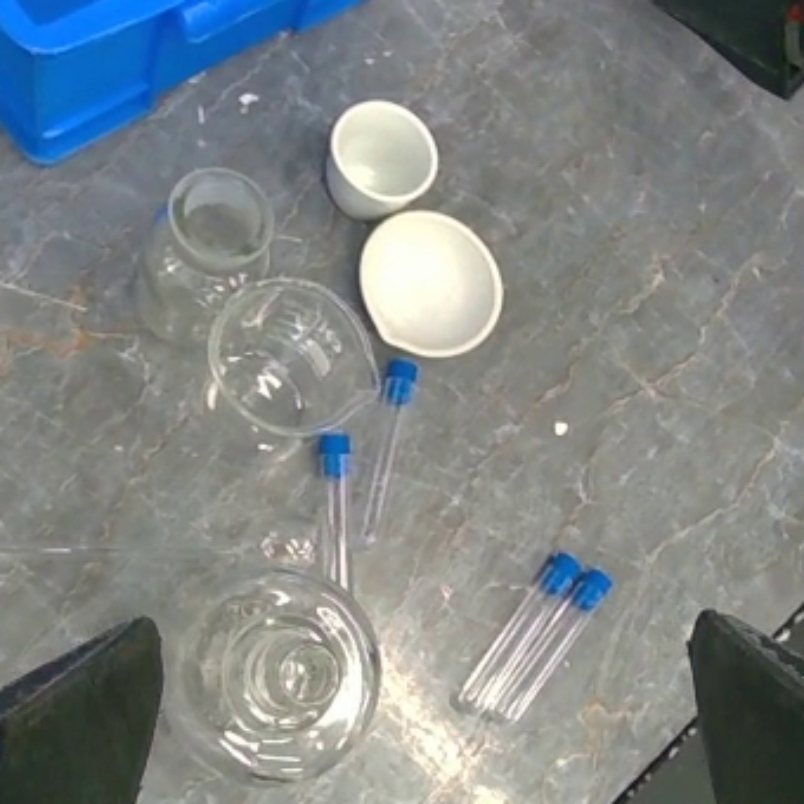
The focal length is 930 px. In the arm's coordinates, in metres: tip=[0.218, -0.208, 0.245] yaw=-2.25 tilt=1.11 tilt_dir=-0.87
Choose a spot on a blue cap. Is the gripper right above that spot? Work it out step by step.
Blue cap: at (403, 370)
Spot straight below the gripper: (236, 666)
Error right in the image ≈ 0.072 m
Error up in the image ≈ 0.129 m
Image right, in the arm's axes = (cos(yaw), sin(yaw)) = (cos(-2.25), sin(-2.25)) = (-0.628, -0.778)
Image up, in the arm's axes = (-sin(yaw), cos(yaw)) = (0.778, -0.628)
Move = error right × image right + error up × image up = 0.072 × (-0.628, -0.778) + 0.129 × (0.778, -0.628) = (0.055, -0.137) m
Goal = tip + move = (0.218, -0.208) + (0.055, -0.137) = (0.273, -0.345) m
Distance to move = √(0.055² + (-0.137)²) = 0.148 m
Lined up (within 0.02 m)? 0.148 ≥ 0.02, so no
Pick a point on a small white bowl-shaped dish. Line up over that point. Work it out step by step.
Small white bowl-shaped dish: at (429, 275)
Spot straight below the gripper: (236, 666)
Error right in the image ≈ 0.081 m
Error up in the image ≈ 0.171 m
Image right, in the arm's axes = (cos(yaw), sin(yaw)) = (cos(-2.25), sin(-2.25)) = (-0.628, -0.778)
Image up, in the arm's axes = (-sin(yaw), cos(yaw)) = (0.778, -0.628)
Move = error right × image right + error up × image up = 0.081 × (-0.628, -0.778) + 0.171 × (0.778, -0.628) = (0.082, -0.170) m
Goal = tip + move = (0.218, -0.208) + (0.082, -0.170) = (0.300, -0.378) m
Distance to move = √(0.082² + (-0.170)²) = 0.189 m
Already lined up (within 0.02 m)? 0.189 ≥ 0.02, so no
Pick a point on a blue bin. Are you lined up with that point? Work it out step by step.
Blue bin: at (72, 36)
Spot straight below the gripper: (236, 666)
Error right in the image ≈ -0.069 m
Error up in the image ≈ 0.196 m
Image right, in the arm's axes = (cos(yaw), sin(yaw)) = (cos(-2.25), sin(-2.25)) = (-0.628, -0.778)
Image up, in the arm's axes = (-sin(yaw), cos(yaw)) = (0.778, -0.628)
Move = error right × image right + error up × image up = -0.069 × (-0.628, -0.778) + 0.196 × (0.778, -0.628) = (0.196, -0.069) m
Goal = tip + move = (0.218, -0.208) + (0.196, -0.069) = (0.414, -0.277) m
Distance to move = √(0.196² + (-0.069)²) = 0.208 m
Lined up (within 0.02 m)? 0.208 ≥ 0.02, so no
